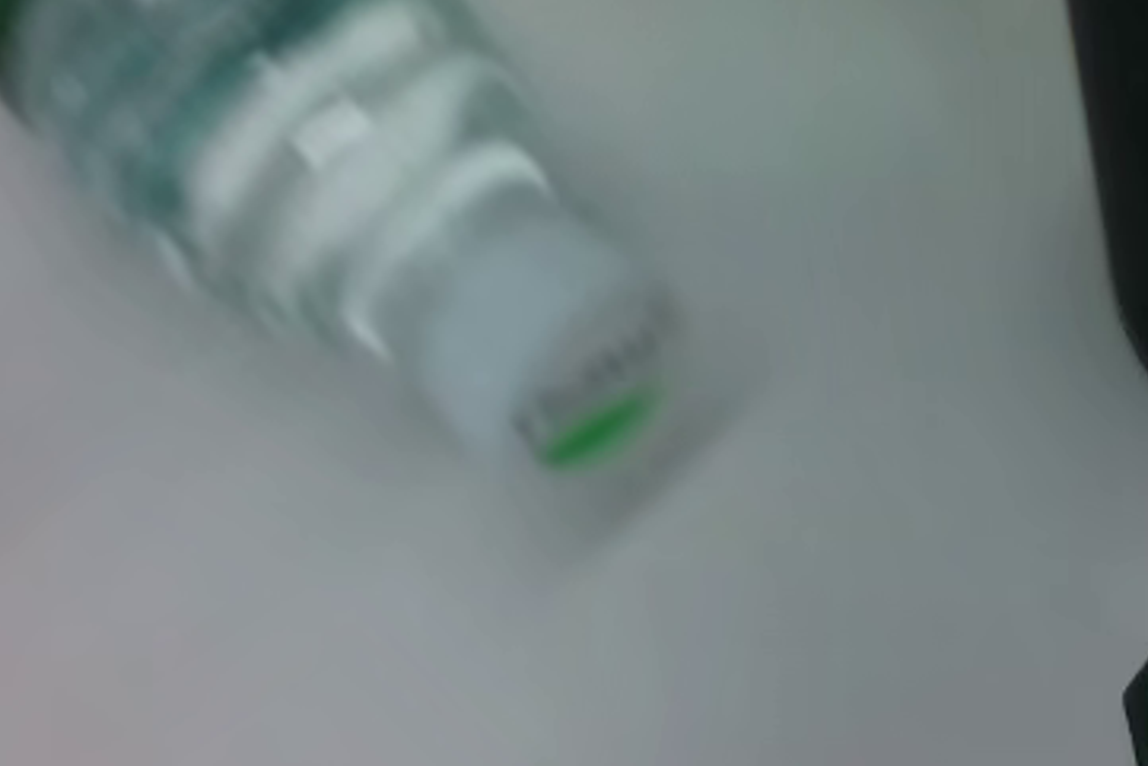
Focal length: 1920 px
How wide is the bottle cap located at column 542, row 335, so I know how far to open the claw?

33 mm

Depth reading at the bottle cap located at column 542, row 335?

241 mm

